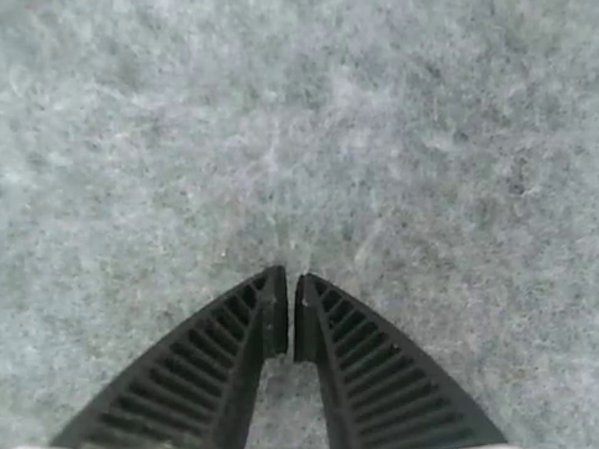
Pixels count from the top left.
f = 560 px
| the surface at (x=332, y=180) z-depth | 129 millimetres |
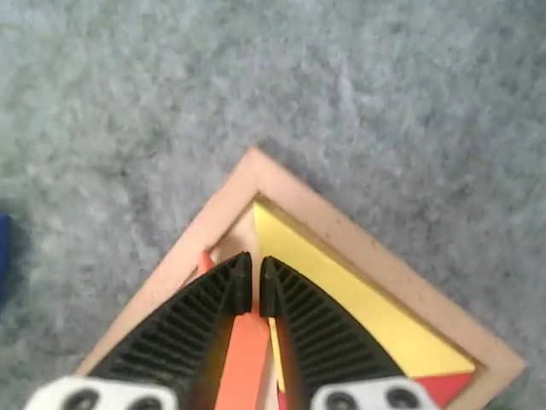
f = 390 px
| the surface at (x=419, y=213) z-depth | 131 millimetres |
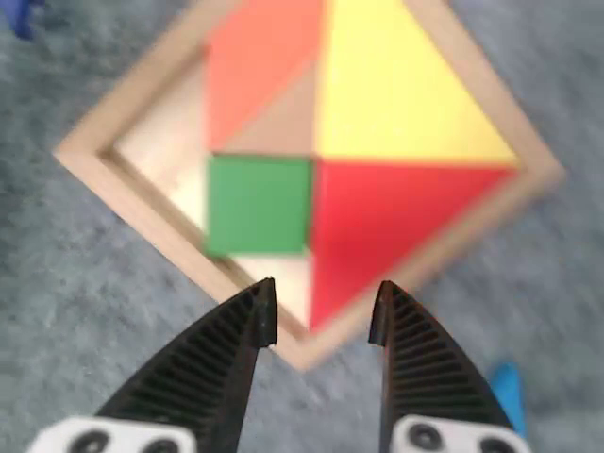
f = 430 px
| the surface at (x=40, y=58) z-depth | 142 millimetres |
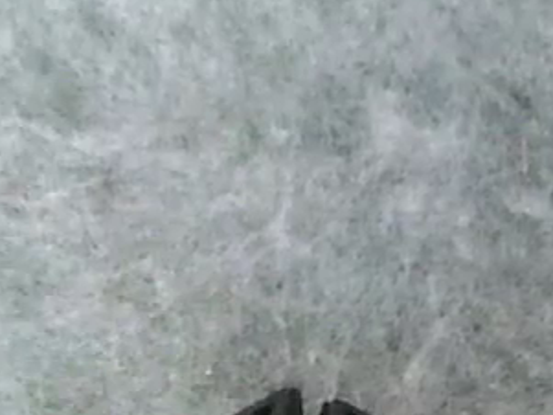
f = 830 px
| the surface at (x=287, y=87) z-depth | 129 millimetres |
